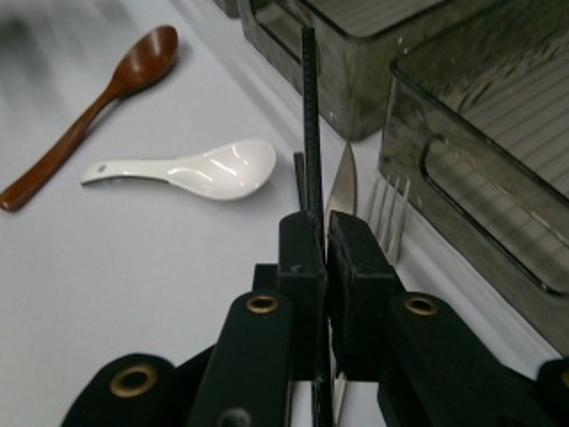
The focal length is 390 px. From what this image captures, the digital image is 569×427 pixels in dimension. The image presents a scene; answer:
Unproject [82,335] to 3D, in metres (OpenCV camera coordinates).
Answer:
(-0.107, 0.065, 0.203)

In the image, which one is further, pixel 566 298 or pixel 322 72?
pixel 322 72

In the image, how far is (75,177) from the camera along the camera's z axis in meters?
0.261

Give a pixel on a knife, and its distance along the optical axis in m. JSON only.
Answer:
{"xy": [340, 191], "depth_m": 0.231}

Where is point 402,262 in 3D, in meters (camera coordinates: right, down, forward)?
(0.063, 0.026, 0.206)

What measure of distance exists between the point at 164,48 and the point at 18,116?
0.127 m

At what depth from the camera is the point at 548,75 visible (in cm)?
26.0

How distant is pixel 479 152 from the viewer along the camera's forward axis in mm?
154

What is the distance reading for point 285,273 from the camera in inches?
2.91

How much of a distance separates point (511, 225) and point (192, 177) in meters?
0.183

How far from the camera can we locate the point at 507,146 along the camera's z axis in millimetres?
234

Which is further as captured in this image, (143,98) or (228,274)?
(143,98)

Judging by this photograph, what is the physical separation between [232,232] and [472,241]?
128 millimetres

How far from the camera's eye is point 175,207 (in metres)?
0.239

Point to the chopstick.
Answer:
(310,107)

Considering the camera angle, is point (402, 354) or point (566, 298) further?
point (566, 298)

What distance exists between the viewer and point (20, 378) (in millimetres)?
194

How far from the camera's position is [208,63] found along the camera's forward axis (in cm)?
30.7

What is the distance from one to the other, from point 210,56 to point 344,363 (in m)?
0.292
